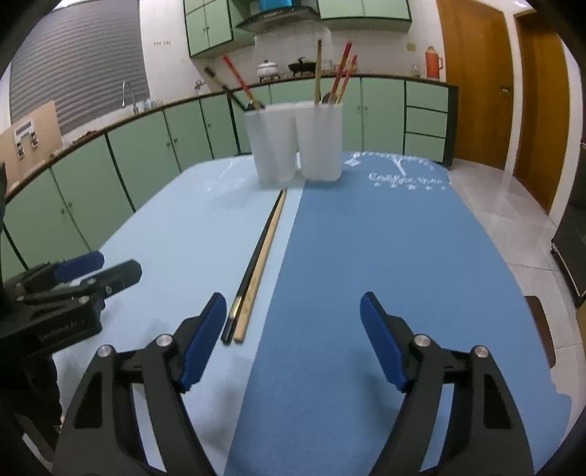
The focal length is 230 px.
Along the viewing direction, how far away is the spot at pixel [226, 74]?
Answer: Approx. 219.5 cm
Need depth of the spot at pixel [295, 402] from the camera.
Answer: Approx. 11.1 cm
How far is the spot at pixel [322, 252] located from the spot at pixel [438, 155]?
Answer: Approx. 196.1 cm
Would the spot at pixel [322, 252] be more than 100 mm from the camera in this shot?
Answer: Yes
